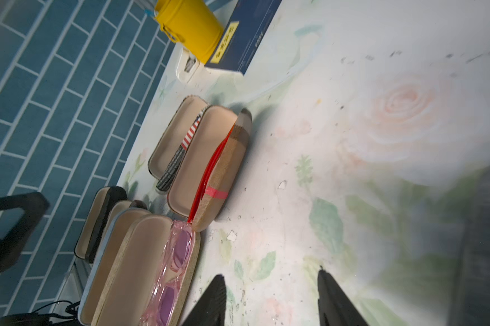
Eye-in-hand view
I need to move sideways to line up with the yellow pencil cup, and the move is 16 cm to the left.
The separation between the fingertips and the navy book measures 43 cm.
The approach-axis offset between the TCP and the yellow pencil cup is 39 cm.
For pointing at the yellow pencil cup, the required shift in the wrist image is up.
